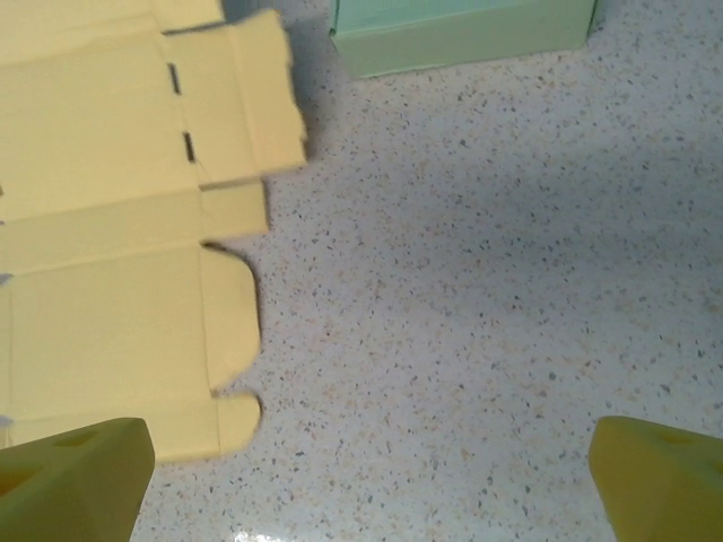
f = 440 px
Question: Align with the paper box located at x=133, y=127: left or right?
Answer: left

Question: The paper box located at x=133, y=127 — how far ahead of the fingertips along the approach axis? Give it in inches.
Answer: around 9.7 inches

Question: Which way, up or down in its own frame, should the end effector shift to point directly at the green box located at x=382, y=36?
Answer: up

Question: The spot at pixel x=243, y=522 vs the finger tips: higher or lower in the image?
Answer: lower

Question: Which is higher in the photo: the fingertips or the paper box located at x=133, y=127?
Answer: the paper box located at x=133, y=127

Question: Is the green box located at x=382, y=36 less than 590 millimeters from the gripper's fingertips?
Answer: yes

